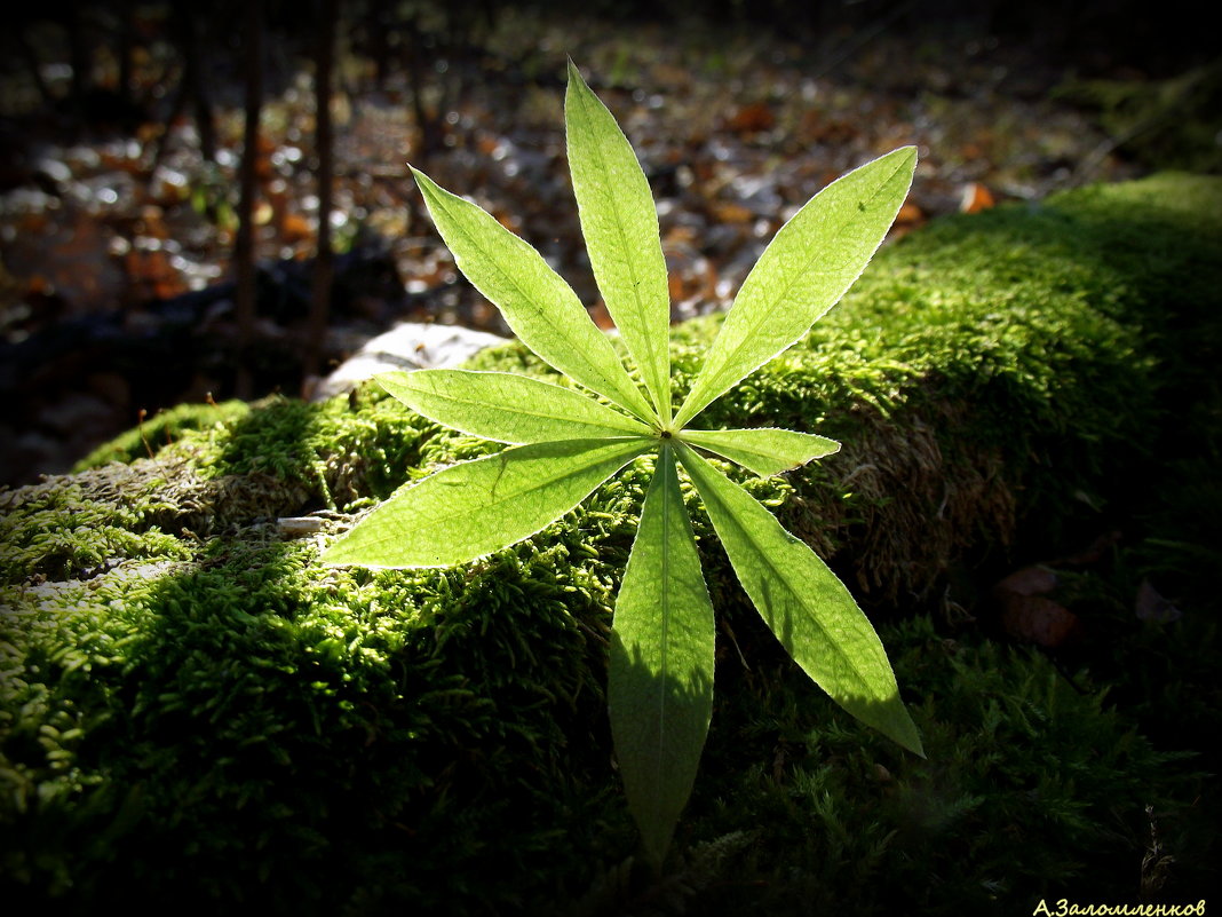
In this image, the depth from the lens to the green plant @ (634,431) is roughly 0.18m.
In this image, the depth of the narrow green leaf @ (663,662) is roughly 0.16m.
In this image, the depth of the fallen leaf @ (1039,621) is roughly 0.24m.
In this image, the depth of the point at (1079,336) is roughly 0.29m.
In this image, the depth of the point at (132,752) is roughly 0.14m.
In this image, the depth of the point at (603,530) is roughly 0.20m.
